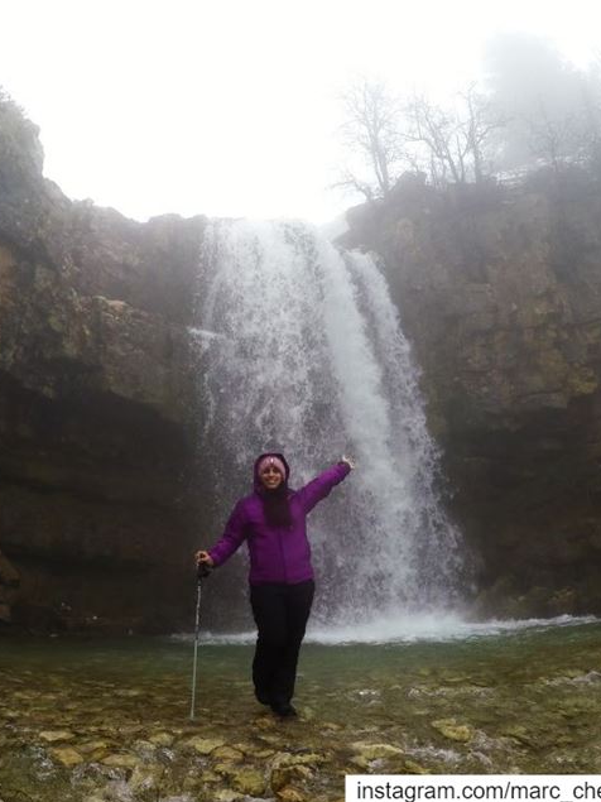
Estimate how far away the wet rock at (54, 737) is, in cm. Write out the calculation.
Edge pixels: (38, 737), (74, 736)
Actual span ≈ 26.4 cm
Span in the image = √((74 − 38)² + (737 − 736)²) = 36 px
Focal length ≈ 640 px
Depth = focal length × actual span ÷ span in the image = 640 × 26.4 ÷ 36 = 469.3 cm
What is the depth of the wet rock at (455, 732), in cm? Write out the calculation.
Edge pixels: (432, 721), (472, 738)
Actual span ≈ 33.1 cm
Span in the image = √((472 − 432)² + (738 − 721)²) = 43 px
Depth = focal length × actual span ÷ span in the image = 640 × 33.1 ÷ 43 = 492.7 cm
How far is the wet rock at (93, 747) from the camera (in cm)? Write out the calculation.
Edge pixels: (79, 752), (111, 746)
Actual span ≈ 22.4 cm
Span in the image = √((111 − 79)² + (752 − 746)²) = 33 px
Depth = focal length × actual span ÷ span in the image = 640 × 22.4 ÷ 33 = 434.4 cm
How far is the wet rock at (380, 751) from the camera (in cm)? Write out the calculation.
Edge pixels: (351, 749), (404, 753)
Actual span ≈ 37.0 cm
Span in the image = √((404 − 351)² + (753 − 749)²) = 53 px
Depth = focal length × actual span ÷ span in the image = 640 × 37.0 ÷ 53 = 446.8 cm
